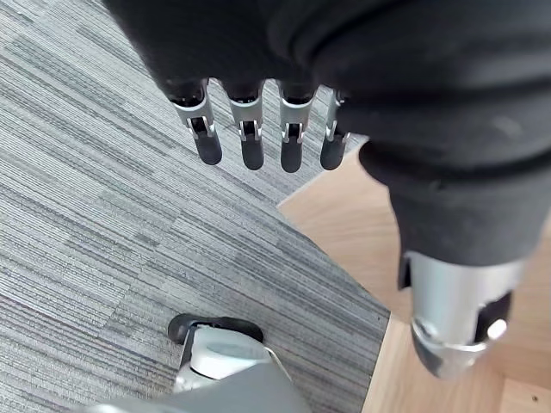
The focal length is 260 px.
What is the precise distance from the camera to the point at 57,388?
45.1 centimetres

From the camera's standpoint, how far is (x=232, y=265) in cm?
59.9

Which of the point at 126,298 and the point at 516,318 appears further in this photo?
the point at 126,298

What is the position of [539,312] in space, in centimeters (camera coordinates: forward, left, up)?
(33.7, -33.3, -12.8)

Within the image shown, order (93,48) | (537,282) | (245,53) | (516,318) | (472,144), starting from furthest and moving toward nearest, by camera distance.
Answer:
(93,48) > (516,318) > (537,282) > (245,53) > (472,144)

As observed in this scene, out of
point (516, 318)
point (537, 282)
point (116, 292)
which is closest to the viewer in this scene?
point (537, 282)

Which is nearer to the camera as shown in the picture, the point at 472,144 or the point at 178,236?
the point at 472,144

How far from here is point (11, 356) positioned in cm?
43.8

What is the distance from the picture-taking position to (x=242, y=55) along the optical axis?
0.066 m

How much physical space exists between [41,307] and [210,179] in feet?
1.296

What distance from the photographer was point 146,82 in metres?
0.619

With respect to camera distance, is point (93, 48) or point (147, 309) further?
point (93, 48)

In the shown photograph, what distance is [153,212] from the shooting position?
566 mm

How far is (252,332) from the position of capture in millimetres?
573

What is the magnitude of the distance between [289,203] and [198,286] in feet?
0.877

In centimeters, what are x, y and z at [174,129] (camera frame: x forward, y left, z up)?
(61.8, 25.8, 20.1)

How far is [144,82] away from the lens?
61.8 cm

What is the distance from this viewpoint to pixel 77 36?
0.587 meters

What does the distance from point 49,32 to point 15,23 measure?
0.067 m

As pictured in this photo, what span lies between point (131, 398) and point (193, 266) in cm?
26.1

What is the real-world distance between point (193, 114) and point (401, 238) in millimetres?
111

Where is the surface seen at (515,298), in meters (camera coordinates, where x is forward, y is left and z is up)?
(0.343, -0.305, -0.110)

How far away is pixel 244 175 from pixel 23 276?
18.32 inches
